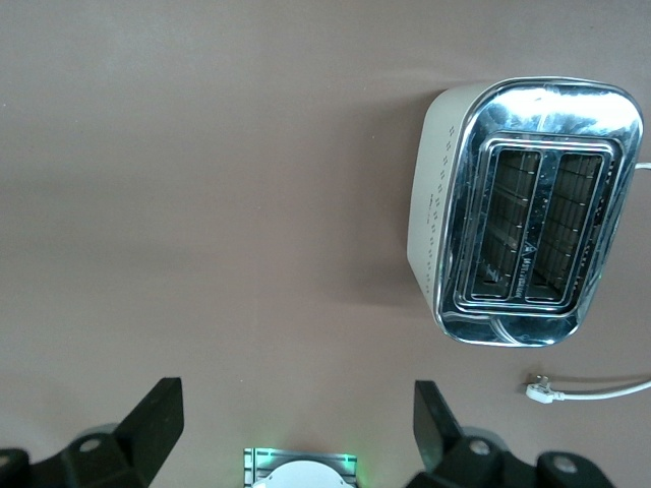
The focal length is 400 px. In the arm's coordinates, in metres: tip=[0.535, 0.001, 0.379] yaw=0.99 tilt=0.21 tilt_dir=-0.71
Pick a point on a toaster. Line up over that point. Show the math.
Toaster: pixel (528, 207)
Spot straight below the gripper: (324, 200)
Offset right in the image ~ 0.183 m
Offset up in the image ~ 0.029 m
Image right, in the arm's axes = (cos(yaw), sin(yaw)) = (cos(0.99), sin(0.99)) = (0.549, 0.836)
Image up, in the arm's axes = (-sin(yaw), cos(yaw)) = (-0.836, 0.549)
Move = offset right * image right + offset up * image up = 0.183 * (0.549, 0.836) + 0.029 * (-0.836, 0.549) = (0.076, 0.169) m
Goal = tip + move = (0.535, 0.001) + (0.076, 0.169) = (0.611, 0.170) m
Length of the move = sqrt(0.076**2 + 0.169**2) = 0.185 m
Already lined up (within 0.02 m)? 0.185 >= 0.02, so no
